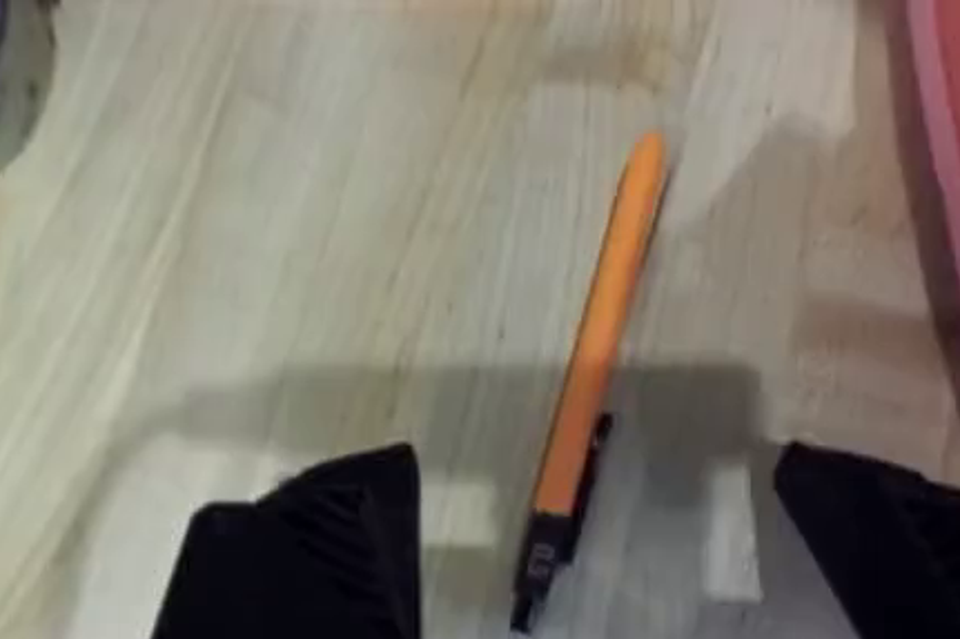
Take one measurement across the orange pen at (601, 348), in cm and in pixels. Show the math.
Physical size ≈ 14.4 cm
Endpoints: (525, 630), (659, 136)
Apparent size = sqrt((659 - 525)^2 + (630 - 136)^2) = 512 px
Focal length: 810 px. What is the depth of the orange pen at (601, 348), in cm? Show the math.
Distance from the camera = focal length * physical size / apparent size = 810 * 14.4 / 512 = 22.8 cm
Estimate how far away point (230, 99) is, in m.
0.25
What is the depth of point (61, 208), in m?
0.25
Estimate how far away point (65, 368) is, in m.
0.25
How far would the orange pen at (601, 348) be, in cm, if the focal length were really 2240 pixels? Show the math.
Distance from the camera = focal length * physical size / apparent size = 2240 * 14.4 / 512 = 63.0 cm
